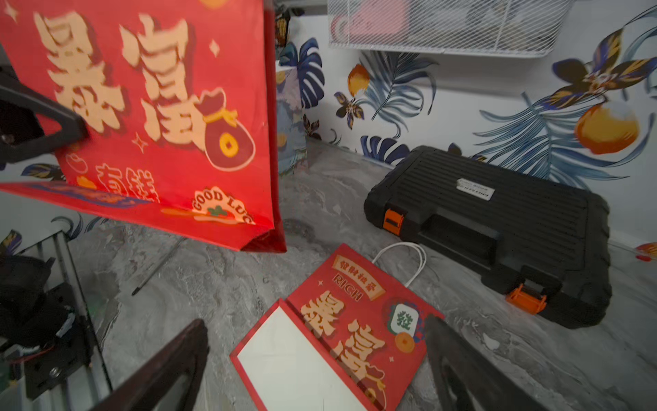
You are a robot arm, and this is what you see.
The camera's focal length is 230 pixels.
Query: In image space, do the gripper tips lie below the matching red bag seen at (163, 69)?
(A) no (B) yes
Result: (B) yes
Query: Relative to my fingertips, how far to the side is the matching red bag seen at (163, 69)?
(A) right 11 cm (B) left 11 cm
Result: (B) left 11 cm
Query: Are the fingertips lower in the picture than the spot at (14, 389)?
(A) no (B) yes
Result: (A) no
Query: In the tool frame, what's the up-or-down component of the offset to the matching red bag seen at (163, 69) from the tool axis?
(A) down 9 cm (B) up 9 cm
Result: (B) up 9 cm
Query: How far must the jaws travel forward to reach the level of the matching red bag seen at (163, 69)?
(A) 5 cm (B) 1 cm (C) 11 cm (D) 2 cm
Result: (C) 11 cm
